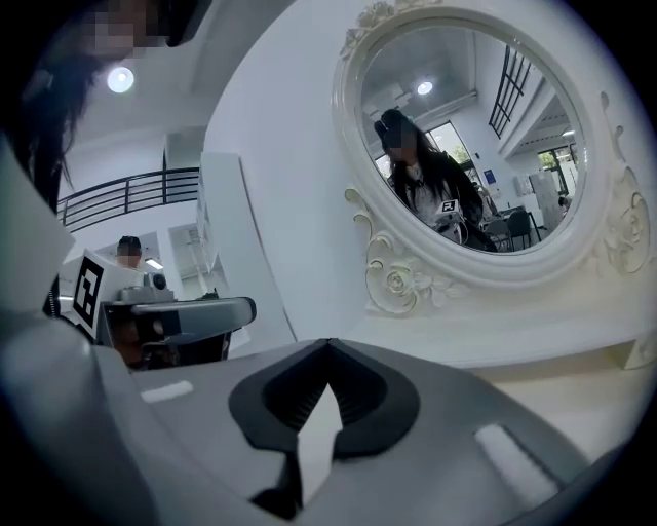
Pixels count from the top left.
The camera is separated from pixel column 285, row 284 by 30.7in.
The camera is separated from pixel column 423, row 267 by 10.7in.
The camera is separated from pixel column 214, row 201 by 27.7in.
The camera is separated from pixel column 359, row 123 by 10.8in.
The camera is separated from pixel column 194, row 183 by 88.4in.
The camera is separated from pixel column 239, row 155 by 32.6in.
